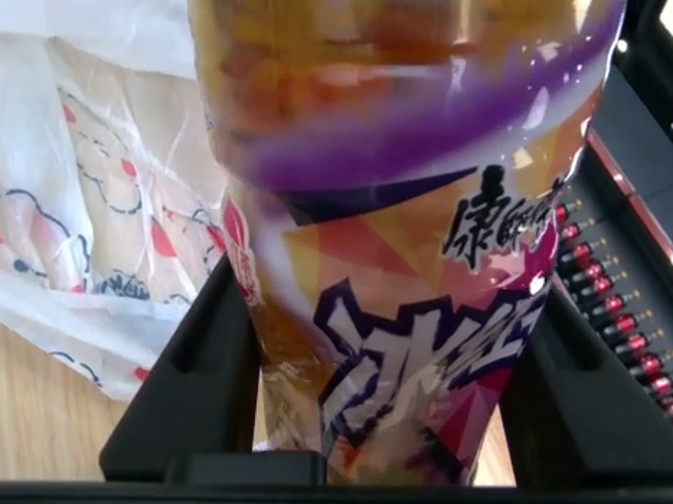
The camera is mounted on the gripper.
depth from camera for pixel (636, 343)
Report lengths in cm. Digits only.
208.9

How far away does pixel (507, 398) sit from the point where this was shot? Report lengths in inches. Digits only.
3.6

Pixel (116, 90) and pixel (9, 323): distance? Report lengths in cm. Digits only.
22.1

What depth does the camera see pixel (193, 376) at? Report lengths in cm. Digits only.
7.6

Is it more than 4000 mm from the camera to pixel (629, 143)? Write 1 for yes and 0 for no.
0

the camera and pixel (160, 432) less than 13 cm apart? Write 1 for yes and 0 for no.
1

